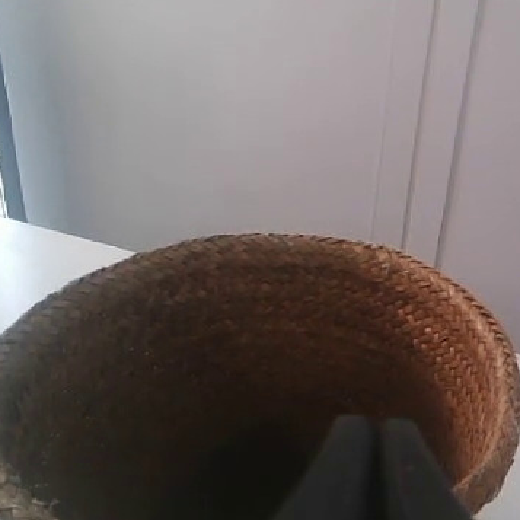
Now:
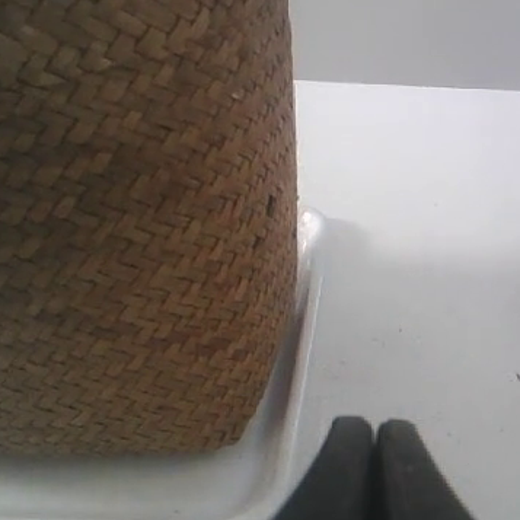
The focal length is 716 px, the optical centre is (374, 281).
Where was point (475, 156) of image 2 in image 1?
out of view
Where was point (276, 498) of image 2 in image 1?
out of view
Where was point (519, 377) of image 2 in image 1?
out of view
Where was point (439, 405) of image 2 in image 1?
out of view
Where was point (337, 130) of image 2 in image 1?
hidden
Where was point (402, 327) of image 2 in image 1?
out of view
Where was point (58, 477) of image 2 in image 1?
out of view
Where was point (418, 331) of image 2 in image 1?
out of view
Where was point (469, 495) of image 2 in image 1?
out of view
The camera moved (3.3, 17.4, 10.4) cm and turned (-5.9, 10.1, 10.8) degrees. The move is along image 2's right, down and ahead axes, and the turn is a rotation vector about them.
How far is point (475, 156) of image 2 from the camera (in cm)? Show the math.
Same point in image 1: out of view, so can't triangulate
Estimated depth ≈ 58.0 cm
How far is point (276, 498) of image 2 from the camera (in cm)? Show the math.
Same point in image 1: out of view, so can't triangulate
Estimated depth ≈ 30.0 cm
